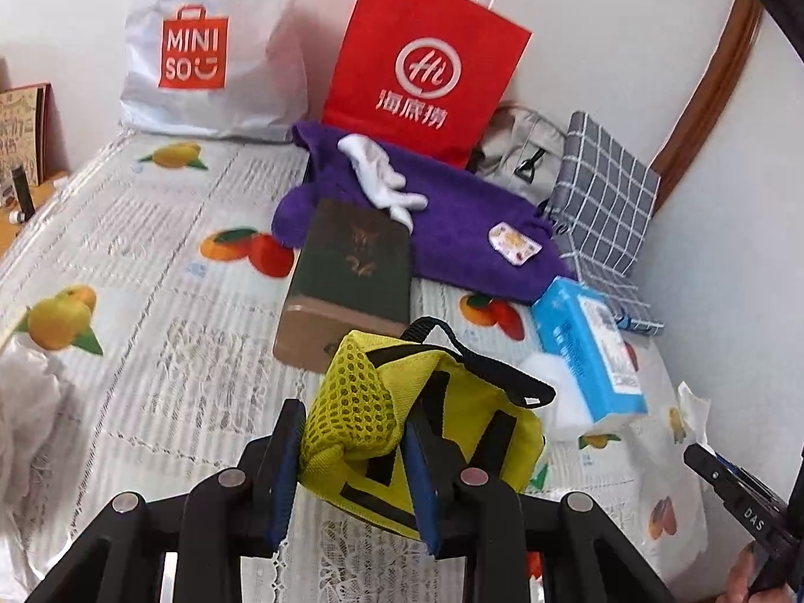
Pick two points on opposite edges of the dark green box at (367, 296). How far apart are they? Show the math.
Actual span ≈ 7.6 cm
Opposite edges: (292, 277), (409, 307)
Apparent span = √((409 - 292)² + (307 - 277)²) = 121 px
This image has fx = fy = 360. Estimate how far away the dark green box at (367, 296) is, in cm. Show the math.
Depth = focal length × actual span / apparent span = 360 × 7.6 / 121 = 22.6 cm
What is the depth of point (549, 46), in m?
0.403
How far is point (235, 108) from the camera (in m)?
0.352
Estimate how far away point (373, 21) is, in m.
0.326
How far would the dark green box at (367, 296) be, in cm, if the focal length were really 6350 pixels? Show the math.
Depth = focal length × actual span / apparent span = 6350 × 7.6 / 121 = 398.8 cm
